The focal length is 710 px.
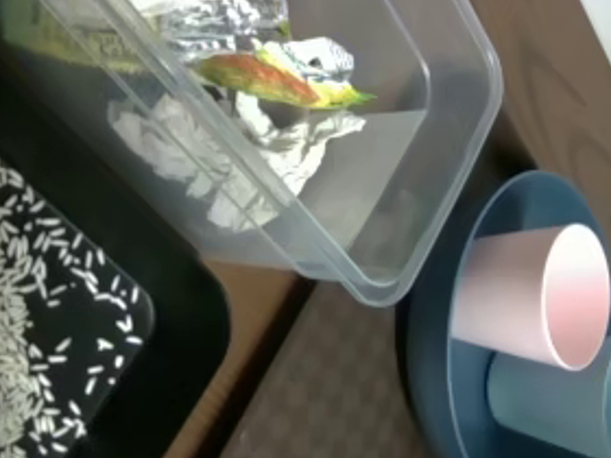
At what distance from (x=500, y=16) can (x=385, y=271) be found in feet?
1.00

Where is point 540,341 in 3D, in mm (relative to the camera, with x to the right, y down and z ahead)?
(118, 56, 355)

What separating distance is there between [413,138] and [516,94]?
0.737 feet

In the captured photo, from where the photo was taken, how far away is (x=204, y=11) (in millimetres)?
279

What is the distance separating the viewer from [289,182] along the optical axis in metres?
0.30

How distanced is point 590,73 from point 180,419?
0.47 meters

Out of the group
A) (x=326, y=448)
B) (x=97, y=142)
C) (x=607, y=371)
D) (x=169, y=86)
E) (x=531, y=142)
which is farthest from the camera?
(x=531, y=142)

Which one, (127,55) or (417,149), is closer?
(127,55)

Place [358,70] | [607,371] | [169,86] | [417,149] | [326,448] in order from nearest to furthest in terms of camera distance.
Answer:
1. [169,86]
2. [417,149]
3. [358,70]
4. [326,448]
5. [607,371]

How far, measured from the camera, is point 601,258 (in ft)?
1.27

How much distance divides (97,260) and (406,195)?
12.7 cm

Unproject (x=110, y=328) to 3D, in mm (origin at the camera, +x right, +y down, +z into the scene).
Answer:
(-78, 40, 284)

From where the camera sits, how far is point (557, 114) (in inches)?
21.51

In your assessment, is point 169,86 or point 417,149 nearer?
point 169,86

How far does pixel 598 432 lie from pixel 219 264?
0.23 m

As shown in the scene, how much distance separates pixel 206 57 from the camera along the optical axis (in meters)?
0.27

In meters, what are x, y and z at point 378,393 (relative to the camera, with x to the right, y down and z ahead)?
(0.040, 0.091, 0.393)

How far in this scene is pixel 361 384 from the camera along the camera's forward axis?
1.257 ft

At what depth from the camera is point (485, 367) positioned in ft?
1.51

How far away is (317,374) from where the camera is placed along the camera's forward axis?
1.185 feet

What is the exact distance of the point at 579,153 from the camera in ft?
1.88

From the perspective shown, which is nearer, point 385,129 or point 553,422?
point 385,129

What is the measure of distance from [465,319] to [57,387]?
0.709 feet
